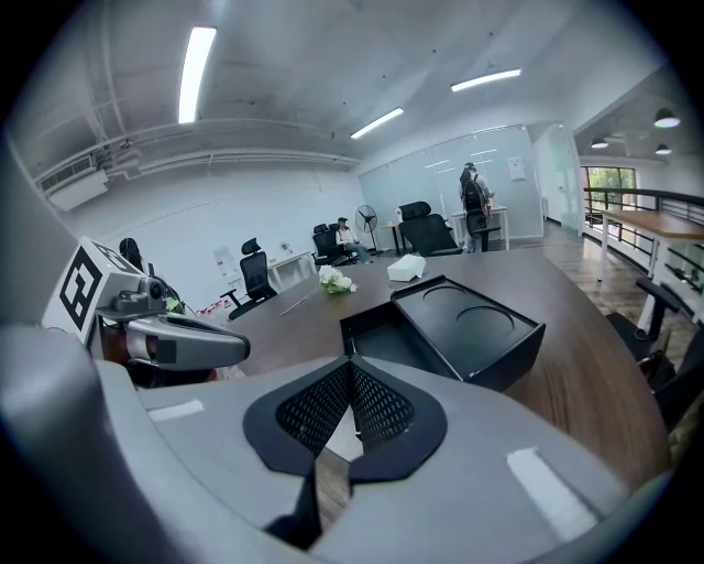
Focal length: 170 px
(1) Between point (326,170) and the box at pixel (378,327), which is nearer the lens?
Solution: the box at pixel (378,327)
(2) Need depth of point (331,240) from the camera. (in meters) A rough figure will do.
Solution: 3.86 m
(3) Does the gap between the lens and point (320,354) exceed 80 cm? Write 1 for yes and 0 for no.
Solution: 0
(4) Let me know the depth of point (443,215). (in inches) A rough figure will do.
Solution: 137 in
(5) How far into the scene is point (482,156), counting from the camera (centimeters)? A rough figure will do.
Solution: 242 cm
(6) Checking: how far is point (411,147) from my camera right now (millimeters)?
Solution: 3233 mm
